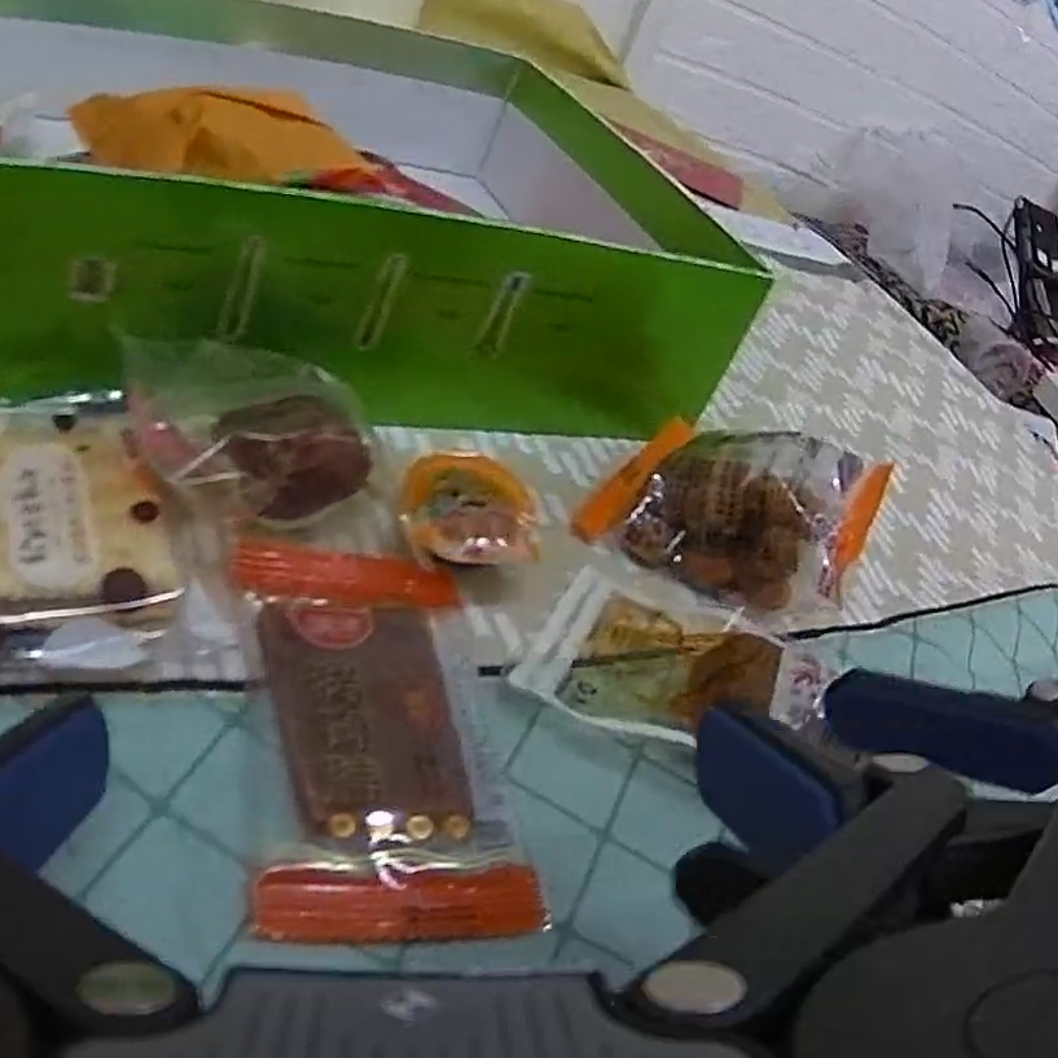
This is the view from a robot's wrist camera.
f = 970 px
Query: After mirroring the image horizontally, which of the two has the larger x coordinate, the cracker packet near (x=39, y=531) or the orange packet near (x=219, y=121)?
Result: the cracker packet
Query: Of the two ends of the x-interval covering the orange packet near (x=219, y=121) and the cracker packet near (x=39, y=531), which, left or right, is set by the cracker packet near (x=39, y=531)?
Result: left
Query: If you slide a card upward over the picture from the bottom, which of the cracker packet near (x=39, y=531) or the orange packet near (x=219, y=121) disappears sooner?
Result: the cracker packet
